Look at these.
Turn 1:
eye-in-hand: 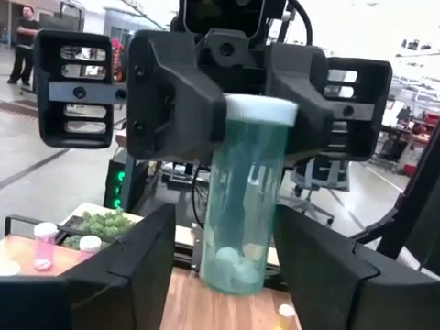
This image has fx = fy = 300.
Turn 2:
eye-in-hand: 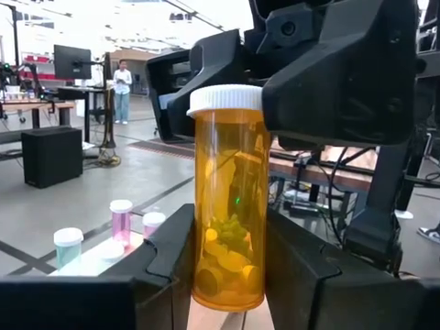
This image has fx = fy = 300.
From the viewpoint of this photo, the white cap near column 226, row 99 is 3.4 in away.
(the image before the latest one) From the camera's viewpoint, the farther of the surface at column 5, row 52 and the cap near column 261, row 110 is the surface at column 5, row 52.
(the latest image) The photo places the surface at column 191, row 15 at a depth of 203.9 in.
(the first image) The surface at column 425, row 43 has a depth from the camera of 150.8 in.
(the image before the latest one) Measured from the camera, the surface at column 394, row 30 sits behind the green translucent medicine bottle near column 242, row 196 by 147.3 in.
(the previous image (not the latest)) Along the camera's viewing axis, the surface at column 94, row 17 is 184.6 in out.
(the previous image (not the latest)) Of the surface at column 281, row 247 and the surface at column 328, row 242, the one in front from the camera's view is the surface at column 328, row 242.
